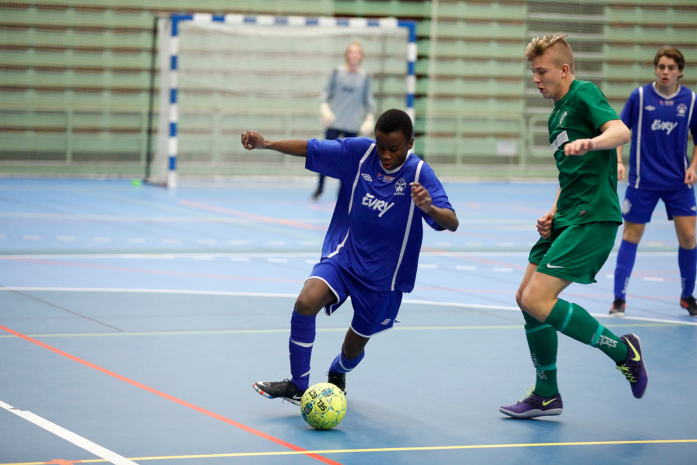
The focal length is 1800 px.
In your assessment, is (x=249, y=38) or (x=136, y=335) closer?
(x=136, y=335)

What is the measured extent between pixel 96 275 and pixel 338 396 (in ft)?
25.4

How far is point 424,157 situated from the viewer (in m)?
38.8

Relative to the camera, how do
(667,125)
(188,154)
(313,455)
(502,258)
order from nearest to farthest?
(313,455), (667,125), (502,258), (188,154)

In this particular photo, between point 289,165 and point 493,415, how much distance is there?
27419 millimetres

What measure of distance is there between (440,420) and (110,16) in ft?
90.8

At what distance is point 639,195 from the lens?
1372 cm

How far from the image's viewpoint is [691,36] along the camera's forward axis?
3937 cm

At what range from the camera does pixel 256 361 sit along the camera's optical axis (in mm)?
10312

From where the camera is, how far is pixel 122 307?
42.7 feet

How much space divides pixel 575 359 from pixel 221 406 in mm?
3142

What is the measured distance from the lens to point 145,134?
3534cm

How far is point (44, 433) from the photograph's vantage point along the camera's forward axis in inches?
295

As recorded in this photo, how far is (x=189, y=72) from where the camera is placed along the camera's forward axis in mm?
34750

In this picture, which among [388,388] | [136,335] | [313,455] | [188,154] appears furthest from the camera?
[188,154]

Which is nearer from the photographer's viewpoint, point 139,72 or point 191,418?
point 191,418

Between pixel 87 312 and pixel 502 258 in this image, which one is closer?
pixel 87 312

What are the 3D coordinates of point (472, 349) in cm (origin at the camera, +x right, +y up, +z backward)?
(77, -73, -1120)

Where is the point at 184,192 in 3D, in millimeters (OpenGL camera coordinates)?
(-2809, 687, -30750)

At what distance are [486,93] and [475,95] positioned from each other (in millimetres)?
252

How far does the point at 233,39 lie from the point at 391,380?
25.8 meters

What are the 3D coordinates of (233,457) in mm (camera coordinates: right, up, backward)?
(-455, -890, -7109)

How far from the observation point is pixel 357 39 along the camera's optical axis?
118ft
